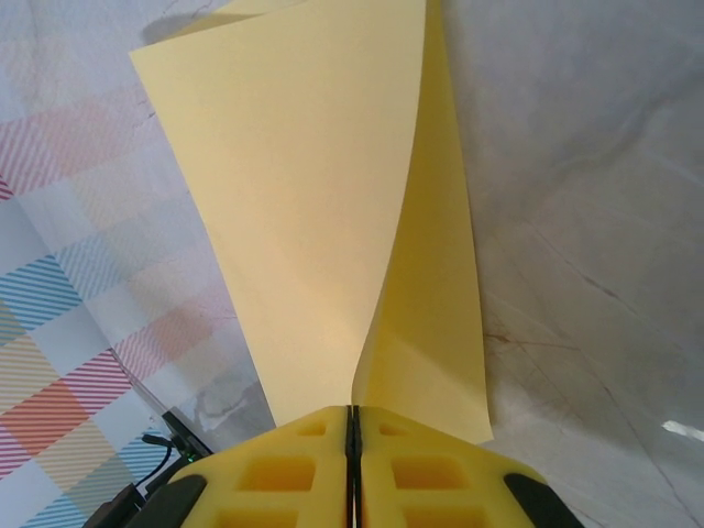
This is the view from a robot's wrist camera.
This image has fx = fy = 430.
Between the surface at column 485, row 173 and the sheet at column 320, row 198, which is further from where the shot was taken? The sheet at column 320, row 198.
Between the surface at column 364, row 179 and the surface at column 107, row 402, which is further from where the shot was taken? The surface at column 107, row 402.
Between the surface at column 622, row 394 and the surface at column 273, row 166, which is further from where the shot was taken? The surface at column 273, row 166.
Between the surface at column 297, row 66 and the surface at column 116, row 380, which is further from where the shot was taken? The surface at column 116, row 380.
